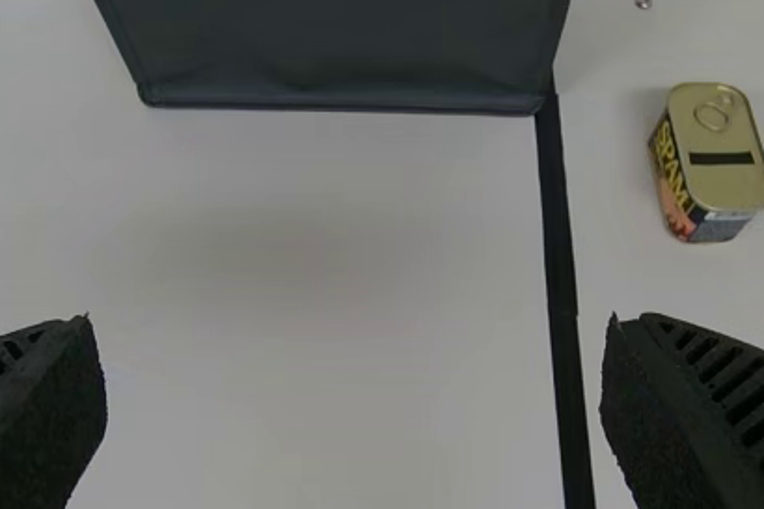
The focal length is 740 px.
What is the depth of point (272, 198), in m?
0.50
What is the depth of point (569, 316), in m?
0.47
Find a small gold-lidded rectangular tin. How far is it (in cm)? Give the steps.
Position in the image: (712, 174)
Edges: (687, 85), (729, 240)
Span in pixels = sqrt((729 - 687)^2 + (240 - 85)^2) = 161 px
True span: about 10.7 cm
Distance = focal length * true span / span in pixels = 740 * 10.7 / 161 = 49.2 cm
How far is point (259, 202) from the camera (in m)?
0.50
